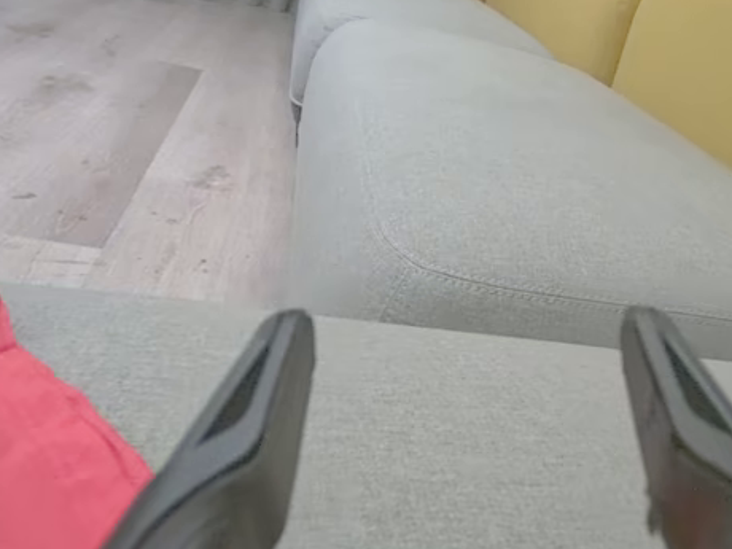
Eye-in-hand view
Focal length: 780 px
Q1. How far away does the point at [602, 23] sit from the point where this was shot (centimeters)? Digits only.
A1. 161

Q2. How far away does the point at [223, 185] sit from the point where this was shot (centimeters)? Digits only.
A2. 149

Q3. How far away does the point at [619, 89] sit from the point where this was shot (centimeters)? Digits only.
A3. 153

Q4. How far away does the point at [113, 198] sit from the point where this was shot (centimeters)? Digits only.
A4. 134

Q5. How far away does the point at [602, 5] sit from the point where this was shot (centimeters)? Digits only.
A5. 162

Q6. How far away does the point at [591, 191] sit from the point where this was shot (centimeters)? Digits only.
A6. 68

